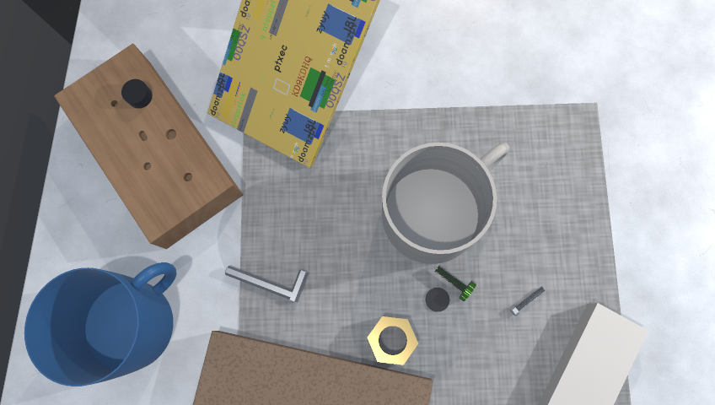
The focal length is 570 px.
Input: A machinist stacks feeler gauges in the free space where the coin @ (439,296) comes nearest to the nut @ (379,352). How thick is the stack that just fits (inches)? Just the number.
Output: 0.9
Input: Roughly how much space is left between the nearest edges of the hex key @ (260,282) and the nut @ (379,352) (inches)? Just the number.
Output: 2.8
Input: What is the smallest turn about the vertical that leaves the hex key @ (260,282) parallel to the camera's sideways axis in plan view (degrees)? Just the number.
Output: 21
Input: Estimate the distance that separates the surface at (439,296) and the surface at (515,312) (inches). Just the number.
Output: 2.7
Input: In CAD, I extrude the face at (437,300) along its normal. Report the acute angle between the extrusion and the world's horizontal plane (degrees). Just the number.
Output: 90
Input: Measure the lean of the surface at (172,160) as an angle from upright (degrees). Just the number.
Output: 90
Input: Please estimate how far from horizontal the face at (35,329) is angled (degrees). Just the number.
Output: 89
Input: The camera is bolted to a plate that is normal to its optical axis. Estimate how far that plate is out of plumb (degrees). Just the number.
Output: 78
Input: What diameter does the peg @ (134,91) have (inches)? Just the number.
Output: 0.9
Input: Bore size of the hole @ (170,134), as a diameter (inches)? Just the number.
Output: 0.4
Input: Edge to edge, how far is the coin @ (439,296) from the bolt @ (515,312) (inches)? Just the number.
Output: 2.1
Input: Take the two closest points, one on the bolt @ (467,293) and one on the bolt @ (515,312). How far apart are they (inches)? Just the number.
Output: 1.4
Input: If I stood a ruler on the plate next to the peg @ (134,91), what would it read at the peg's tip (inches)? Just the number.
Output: 0.5
